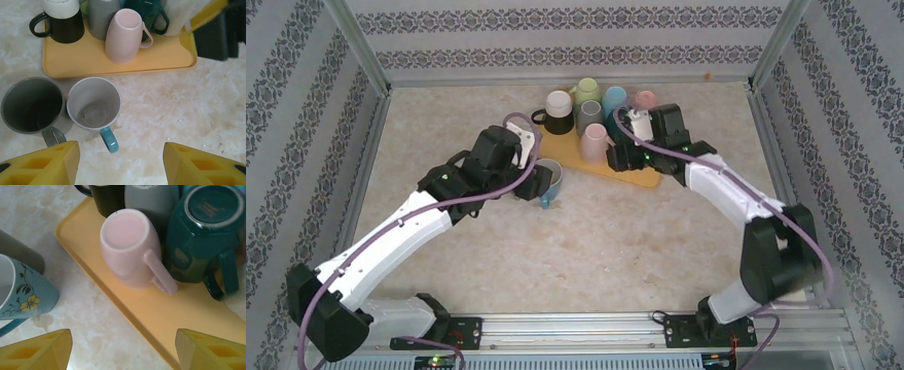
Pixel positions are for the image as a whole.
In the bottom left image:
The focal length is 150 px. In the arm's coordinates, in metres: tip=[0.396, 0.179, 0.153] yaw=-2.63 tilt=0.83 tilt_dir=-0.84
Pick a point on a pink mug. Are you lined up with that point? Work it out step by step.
Pink mug: at (131, 246)
Spot straight below the gripper: (145, 336)
Error right in the image ~ 0.001 m
Error up in the image ~ 0.081 m
Image right, in the arm's axes = (cos(yaw), sin(yaw)) = (cos(-2.63), sin(-2.63)) = (-0.872, -0.490)
Image up, in the arm's axes = (-sin(yaw), cos(yaw)) = (0.490, -0.872)
Move = error right * image right + error up * image up = 0.001 * (-0.872, -0.490) + 0.081 * (0.490, -0.872) = (0.039, -0.071) m
Target = tip + move = (0.396, 0.179) + (0.039, -0.071) = (0.435, 0.108) m
Length of the move = sqrt(0.039**2 + (-0.071)**2) = 0.081 m
Lined up (within 0.02 m)? 0.081 >= 0.02, so no
